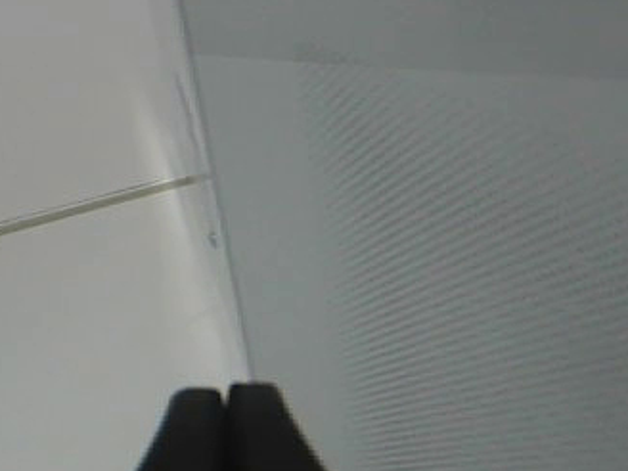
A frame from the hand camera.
The estimated depth of the surface at (4, 134) from the camera is 624 millimeters.
Seen from the camera, the surface at (119, 67) lies at a depth of 674 millimeters.
The surface at (565, 380) lies at roughly 193 millimeters from the camera.
distance from the surface at (113, 464) to the surface at (31, 313) is roughly 122 millimeters
From the lens, the surface at (531, 445) is about 214 millimeters away.
From the viewpoint of this photo, the surface at (571, 366) is 190 millimeters away.
The Euclidean distance from the surface at (531, 445) to the surface at (565, 380) measures 27 millimeters.
